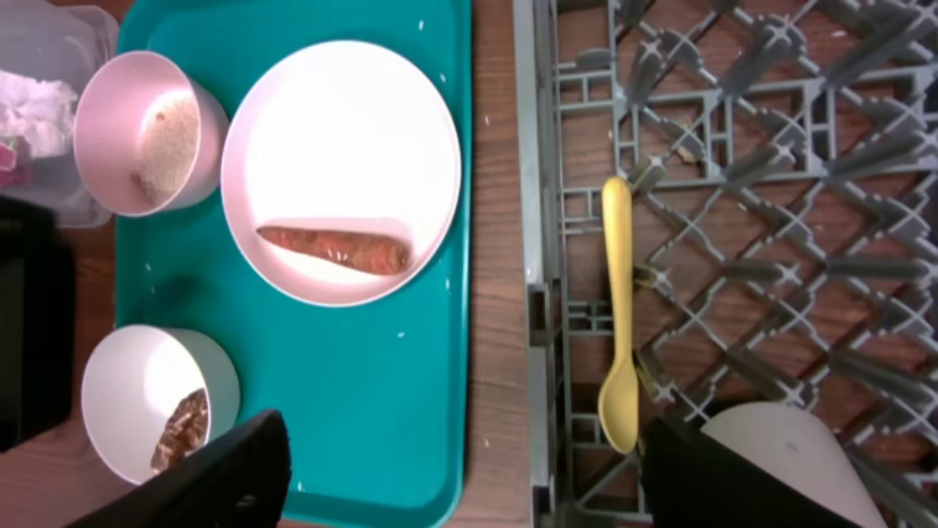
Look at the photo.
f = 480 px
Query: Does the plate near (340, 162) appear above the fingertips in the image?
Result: Yes.
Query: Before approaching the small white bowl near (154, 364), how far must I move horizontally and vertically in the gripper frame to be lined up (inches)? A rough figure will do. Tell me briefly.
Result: You'd move 10 inches to the left and 6 inches down.
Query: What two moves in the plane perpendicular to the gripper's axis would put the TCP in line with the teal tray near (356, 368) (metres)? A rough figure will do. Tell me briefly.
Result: It's 0.08 metres to the left and 0.15 metres down.
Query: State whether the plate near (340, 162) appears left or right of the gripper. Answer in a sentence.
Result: The side of the gripper that the plate near (340, 162) is on is the left.
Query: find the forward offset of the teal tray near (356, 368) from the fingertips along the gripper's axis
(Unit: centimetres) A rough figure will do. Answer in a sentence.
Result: Projected onto the approach axis, the distance from the fingertips to the teal tray near (356, 368) comes to 22 centimetres.
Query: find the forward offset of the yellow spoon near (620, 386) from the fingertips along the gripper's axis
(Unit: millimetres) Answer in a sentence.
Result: The gripper's remaining advance to be level with the yellow spoon near (620, 386) is 143 millimetres.
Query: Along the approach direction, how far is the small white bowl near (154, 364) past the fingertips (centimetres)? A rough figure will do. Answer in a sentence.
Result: The gripper's remaining advance to be level with the small white bowl near (154, 364) is 24 centimetres.
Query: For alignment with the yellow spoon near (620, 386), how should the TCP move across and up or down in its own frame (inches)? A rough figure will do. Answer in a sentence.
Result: It's 3 inches to the right and 4 inches down in the gripper's frame.
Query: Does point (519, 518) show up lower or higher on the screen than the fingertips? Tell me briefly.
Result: In the picture, point (519, 518) appears lower than the fingertips.
